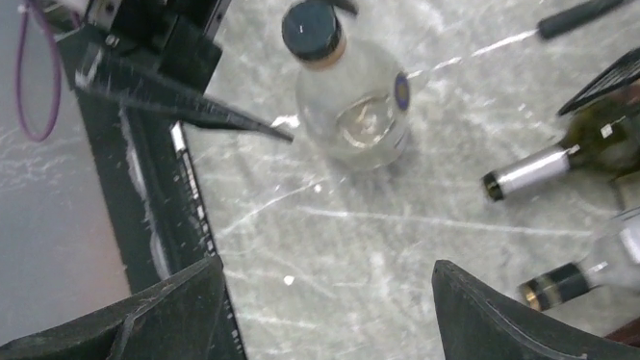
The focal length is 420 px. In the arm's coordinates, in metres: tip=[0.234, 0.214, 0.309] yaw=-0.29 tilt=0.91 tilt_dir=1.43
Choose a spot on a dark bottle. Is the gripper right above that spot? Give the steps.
Dark bottle: pixel (624, 136)
Spot straight below the gripper: (389, 241)
Error right in the picture ≈ 0.199 m
Error up in the picture ≈ 0.091 m
Picture right, in the arm's axes = (cos(yaw), sin(yaw)) = (cos(-0.29), sin(-0.29)) = (0.958, -0.286)
Picture up, in the arm's axes = (-sin(yaw), cos(yaw)) = (0.286, 0.958)
Move = error right * picture right + error up * picture up = 0.199 * (0.958, -0.286) + 0.091 * (0.286, 0.958) = (0.217, 0.030) m
New position = tip + move = (0.234, 0.214) + (0.217, 0.030) = (0.451, 0.244) m
Length of the move = sqrt(0.217^2 + 0.030^2) = 0.219 m
Lined up (within 0.02 m)? 0.219 >= 0.02, so no
